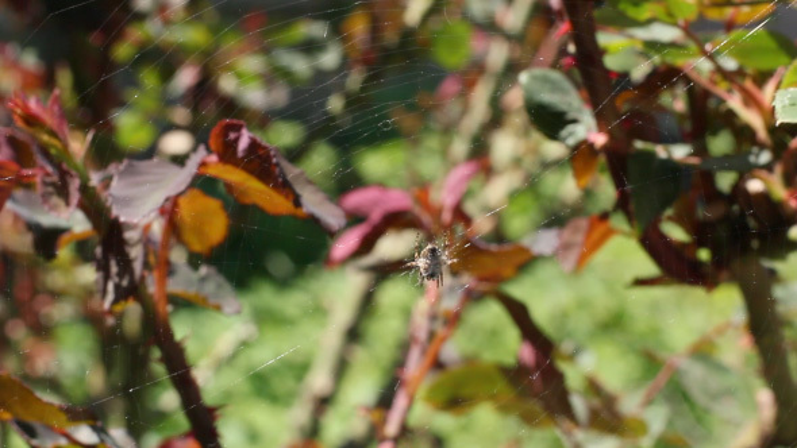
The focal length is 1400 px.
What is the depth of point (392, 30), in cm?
64.7
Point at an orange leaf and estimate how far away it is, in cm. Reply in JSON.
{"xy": [253, 190], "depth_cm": 37.2}
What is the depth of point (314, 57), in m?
0.630
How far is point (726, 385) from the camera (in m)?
0.429
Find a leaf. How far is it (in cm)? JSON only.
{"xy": [266, 177], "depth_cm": 36.1}
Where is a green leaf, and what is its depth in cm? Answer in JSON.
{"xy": [481, 392], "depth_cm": 43.6}
